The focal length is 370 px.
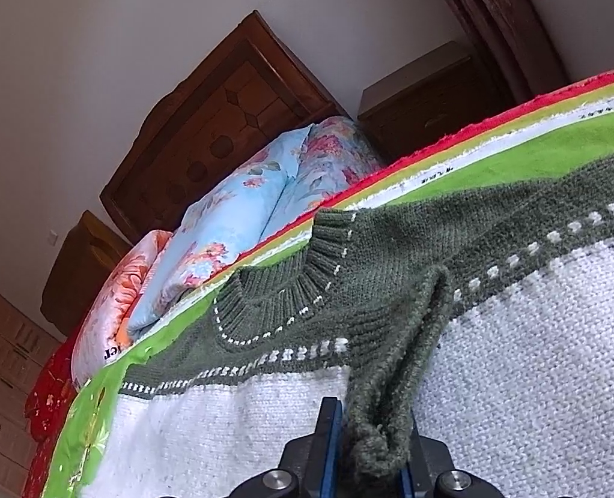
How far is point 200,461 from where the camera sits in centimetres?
16.5

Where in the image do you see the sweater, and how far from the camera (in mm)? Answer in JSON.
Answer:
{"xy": [577, 373], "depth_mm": 70}

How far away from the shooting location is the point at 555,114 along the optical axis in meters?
0.18

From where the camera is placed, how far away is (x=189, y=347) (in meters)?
0.30

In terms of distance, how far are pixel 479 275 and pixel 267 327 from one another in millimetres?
141

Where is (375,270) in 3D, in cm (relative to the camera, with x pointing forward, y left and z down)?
(18.6, -3.5, 1.1)

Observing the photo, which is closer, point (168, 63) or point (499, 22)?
point (499, 22)

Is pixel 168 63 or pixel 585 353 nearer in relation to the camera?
pixel 585 353

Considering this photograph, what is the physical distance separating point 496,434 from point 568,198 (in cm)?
8.2

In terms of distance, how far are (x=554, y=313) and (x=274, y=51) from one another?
1542 millimetres

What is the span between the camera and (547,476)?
62mm

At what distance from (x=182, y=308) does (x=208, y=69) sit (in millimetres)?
1414

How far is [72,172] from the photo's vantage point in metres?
2.01

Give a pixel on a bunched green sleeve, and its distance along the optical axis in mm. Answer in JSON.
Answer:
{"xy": [396, 360], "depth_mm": 110}

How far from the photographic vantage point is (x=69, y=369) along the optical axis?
6.736 feet

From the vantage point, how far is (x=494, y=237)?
4.74 inches

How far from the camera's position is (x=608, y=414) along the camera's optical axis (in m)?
0.06

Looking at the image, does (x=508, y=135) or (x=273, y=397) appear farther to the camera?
(x=508, y=135)

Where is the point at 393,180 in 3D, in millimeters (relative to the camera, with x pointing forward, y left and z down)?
(260, -61, -51)
